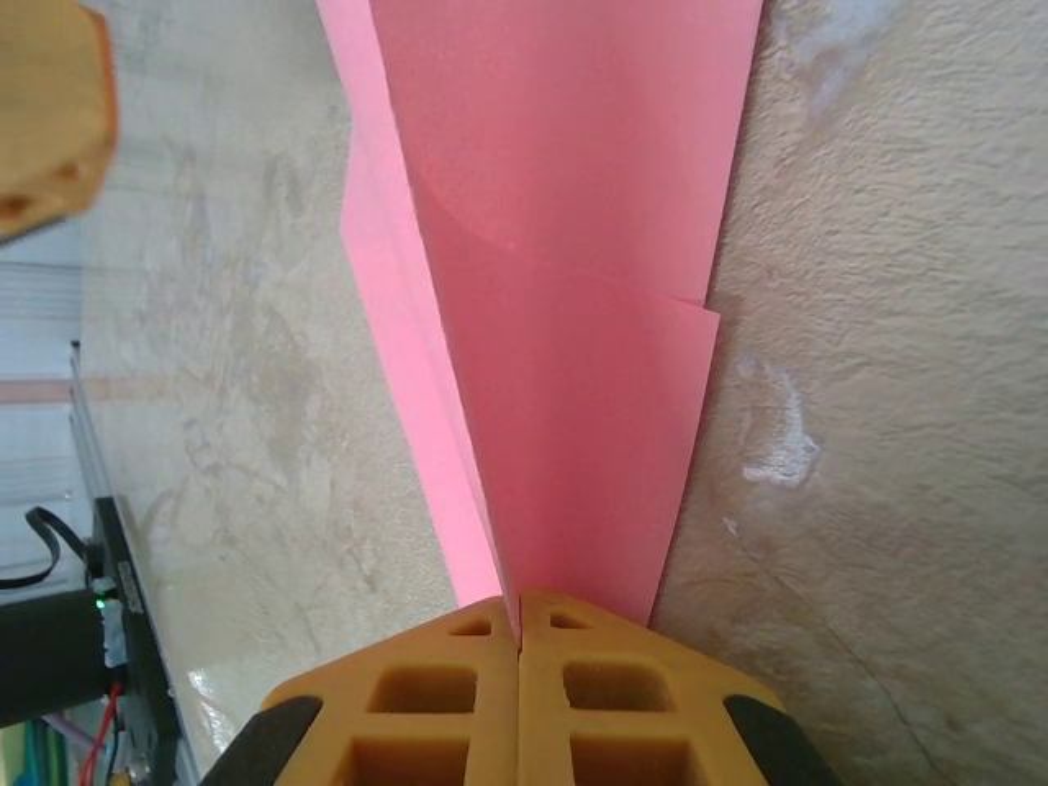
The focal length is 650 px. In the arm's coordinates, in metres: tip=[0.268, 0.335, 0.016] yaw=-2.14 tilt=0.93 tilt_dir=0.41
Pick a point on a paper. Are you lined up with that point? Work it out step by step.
Paper: at (544, 143)
Spot straight below the gripper: (557, 611)
Gap right in the image ≈ 0.013 m, ignoring height (the point only appears left of the landing spot because of the viewpoint)
Gap up in the image ≈ 0.064 m
Image right, in the arm's axes = (cos(yaw), sin(yaw)) = (cos(-2.14), sin(-2.14)) = (-0.539, -0.842)
Image up, in the arm's axes = (-sin(yaw), cos(yaw)) = (0.842, -0.539)
Move = gap right · image right + gap up · image up = 0.013 · (-0.539, -0.842) + 0.064 · (0.842, -0.539) = (0.047, -0.045) m
New position = tip + move = (0.268, 0.335) + (0.047, -0.045) = (0.315, 0.290) m
Length of the move = √(0.047² + (-0.045)²) = 0.065 m
Lined up (within 0.02 m)? 0.065 ≥ 0.02, so no
